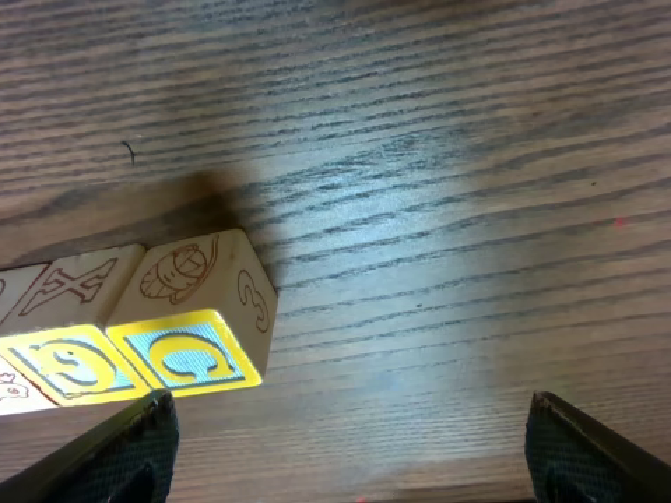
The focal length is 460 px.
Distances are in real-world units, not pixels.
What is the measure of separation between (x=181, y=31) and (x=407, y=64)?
0.047 metres

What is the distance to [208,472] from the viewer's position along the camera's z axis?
0.212 metres

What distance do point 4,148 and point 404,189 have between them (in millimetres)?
98

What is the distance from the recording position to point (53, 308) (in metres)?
0.113

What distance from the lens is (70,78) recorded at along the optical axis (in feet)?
0.329

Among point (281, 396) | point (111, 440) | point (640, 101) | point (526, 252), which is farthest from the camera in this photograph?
point (281, 396)

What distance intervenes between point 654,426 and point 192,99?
0.206 meters

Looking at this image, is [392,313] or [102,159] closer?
[102,159]

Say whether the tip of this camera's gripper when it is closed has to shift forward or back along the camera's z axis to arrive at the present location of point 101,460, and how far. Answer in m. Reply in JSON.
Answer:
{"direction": "back", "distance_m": 0.026}

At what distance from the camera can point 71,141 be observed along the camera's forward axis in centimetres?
11.0

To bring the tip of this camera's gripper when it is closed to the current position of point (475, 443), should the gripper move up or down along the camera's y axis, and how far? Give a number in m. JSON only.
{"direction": "down", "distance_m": 0.046}

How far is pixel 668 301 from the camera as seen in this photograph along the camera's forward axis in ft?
0.441

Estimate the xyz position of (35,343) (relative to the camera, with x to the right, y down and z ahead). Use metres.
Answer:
(-0.072, 0.022, 0.111)

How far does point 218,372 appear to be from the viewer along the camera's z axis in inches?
4.51

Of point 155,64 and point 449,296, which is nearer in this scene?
point 155,64

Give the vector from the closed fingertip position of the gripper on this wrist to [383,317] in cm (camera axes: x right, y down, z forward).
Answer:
(1.2, -1.3, 4.9)

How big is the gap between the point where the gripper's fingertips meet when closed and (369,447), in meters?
0.111

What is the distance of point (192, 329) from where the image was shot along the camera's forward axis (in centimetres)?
10.5

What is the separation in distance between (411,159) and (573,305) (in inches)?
2.87

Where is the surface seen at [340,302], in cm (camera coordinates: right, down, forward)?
(0.2, 1.6, 14.0)

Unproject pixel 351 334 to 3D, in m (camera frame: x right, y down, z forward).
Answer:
(0.005, 0.027, 0.149)

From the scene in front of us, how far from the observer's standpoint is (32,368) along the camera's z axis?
116 mm

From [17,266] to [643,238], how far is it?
178 millimetres

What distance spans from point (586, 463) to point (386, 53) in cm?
8.4

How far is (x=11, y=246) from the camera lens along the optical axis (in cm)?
13.1

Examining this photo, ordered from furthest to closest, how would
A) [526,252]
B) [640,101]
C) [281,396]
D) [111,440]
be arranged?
[281,396] → [526,252] → [640,101] → [111,440]
